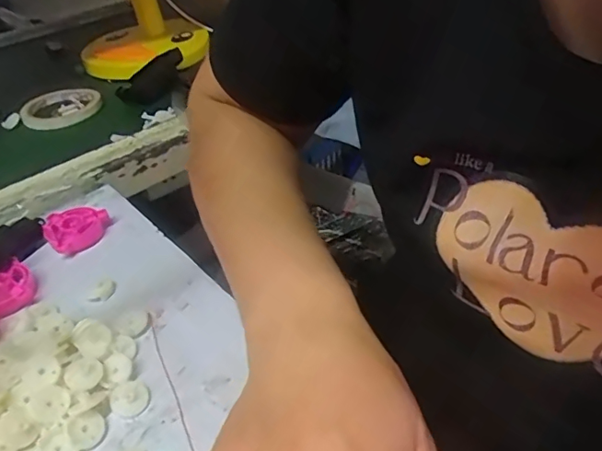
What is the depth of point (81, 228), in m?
0.464
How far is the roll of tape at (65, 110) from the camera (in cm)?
69.1
